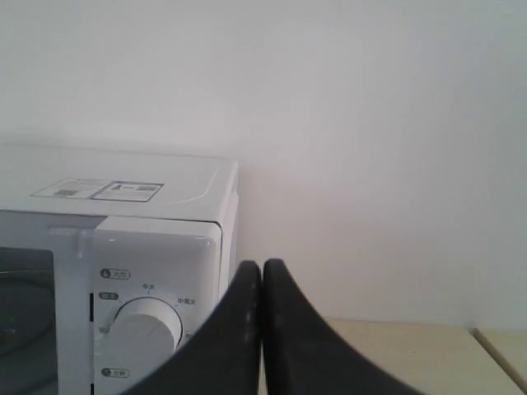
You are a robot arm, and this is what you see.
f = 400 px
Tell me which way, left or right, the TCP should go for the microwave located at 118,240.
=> That's left.
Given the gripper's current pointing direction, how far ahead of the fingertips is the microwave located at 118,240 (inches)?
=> Something like 5.4 inches.
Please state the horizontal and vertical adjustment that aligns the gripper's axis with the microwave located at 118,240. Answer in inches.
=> The gripper should go 3.6 inches to the left and 2.3 inches down.
